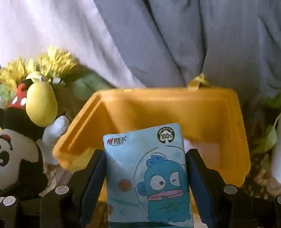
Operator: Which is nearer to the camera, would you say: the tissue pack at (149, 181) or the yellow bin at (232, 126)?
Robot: tissue pack
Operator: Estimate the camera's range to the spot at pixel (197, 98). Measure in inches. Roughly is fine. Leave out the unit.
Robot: 14
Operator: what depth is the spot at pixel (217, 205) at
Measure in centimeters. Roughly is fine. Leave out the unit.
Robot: 7
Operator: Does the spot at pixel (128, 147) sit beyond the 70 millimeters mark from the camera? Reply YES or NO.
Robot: YES.
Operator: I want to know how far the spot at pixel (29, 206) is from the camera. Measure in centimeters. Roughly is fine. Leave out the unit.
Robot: 7
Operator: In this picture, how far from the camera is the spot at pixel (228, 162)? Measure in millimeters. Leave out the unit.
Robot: 263
